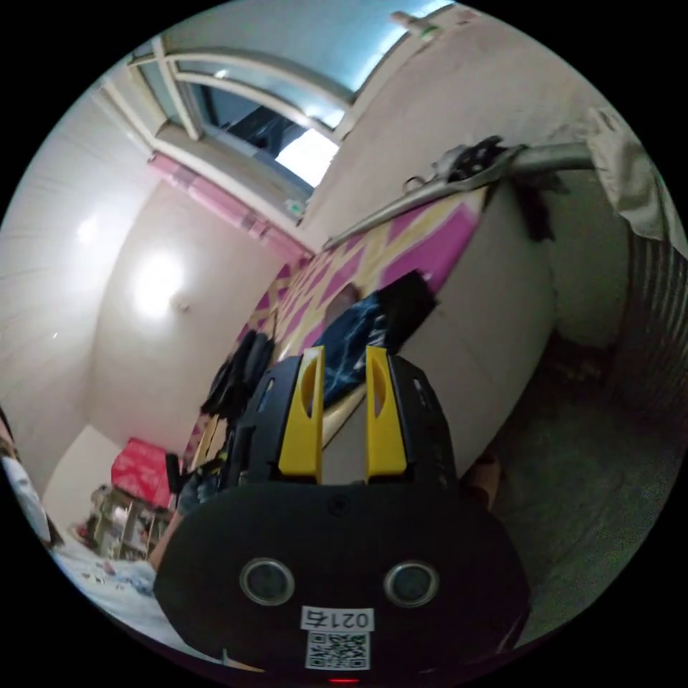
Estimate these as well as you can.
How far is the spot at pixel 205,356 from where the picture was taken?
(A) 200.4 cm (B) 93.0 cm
A
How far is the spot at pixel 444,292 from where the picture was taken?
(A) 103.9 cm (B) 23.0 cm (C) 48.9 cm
B
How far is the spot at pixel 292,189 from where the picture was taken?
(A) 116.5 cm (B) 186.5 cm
A
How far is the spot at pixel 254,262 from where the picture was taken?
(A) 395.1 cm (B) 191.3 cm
B
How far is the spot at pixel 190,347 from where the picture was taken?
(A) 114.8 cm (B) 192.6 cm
B
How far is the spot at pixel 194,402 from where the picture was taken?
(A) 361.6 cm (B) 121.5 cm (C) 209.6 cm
C
